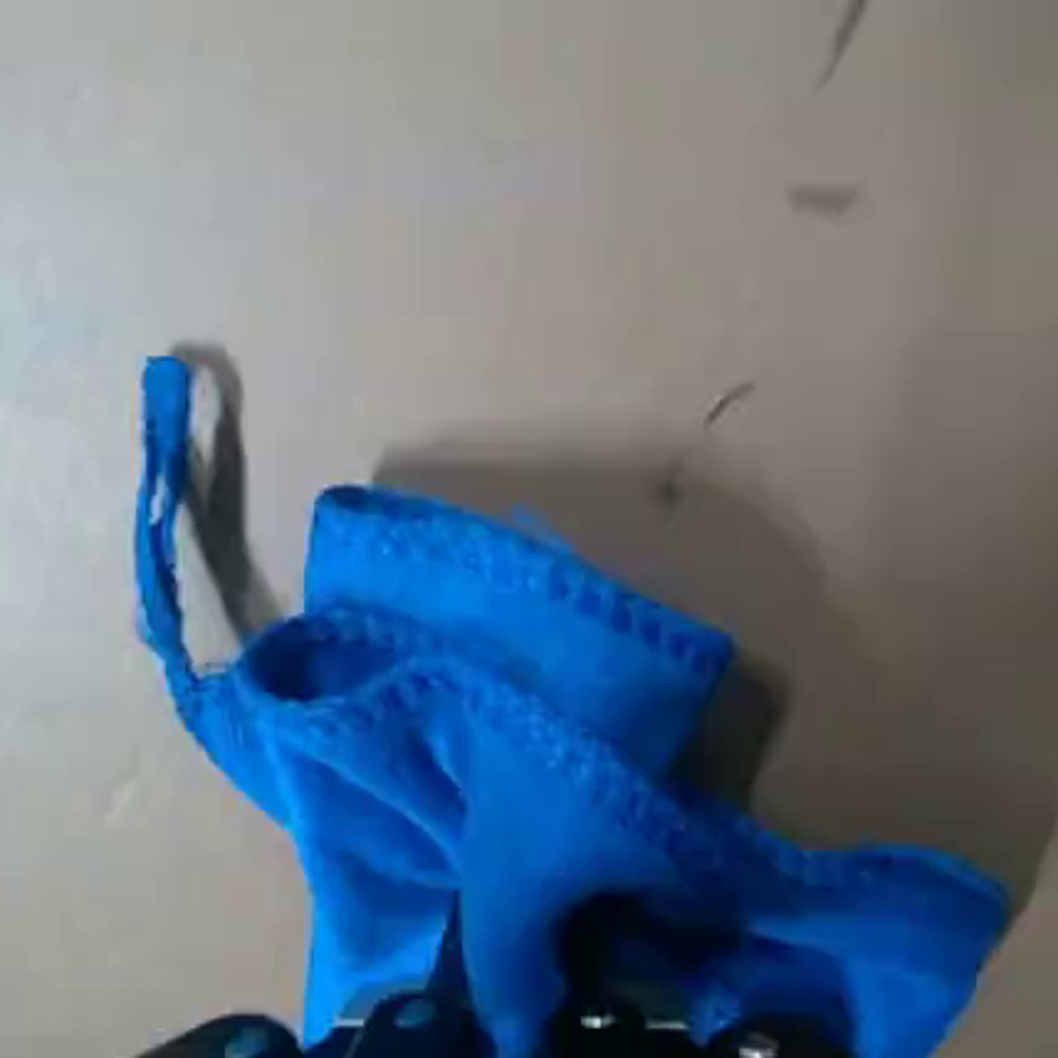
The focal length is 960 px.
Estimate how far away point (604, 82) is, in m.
0.113
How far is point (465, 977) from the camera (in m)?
0.119
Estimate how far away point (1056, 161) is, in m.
0.115
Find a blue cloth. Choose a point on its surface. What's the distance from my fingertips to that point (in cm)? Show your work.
Where the fingertips would meet: pixel (531, 933), depth ~ 15.6 cm
Blue cloth: pixel (468, 715), depth ~ 11.9 cm
Ahead = object depth - fingertip depth = 11.9 - 15.6 = -3.7 cm
Right of the fingertips ~ -0.6 cm
Down from the fingertips ~ -4.0 cm
Distance = sqrt(ahead**2 + right**2 + down**2) = sqrt((-3.7)**2 + (-0.6)**2 + (-4.0)**2) = 5.5 cm
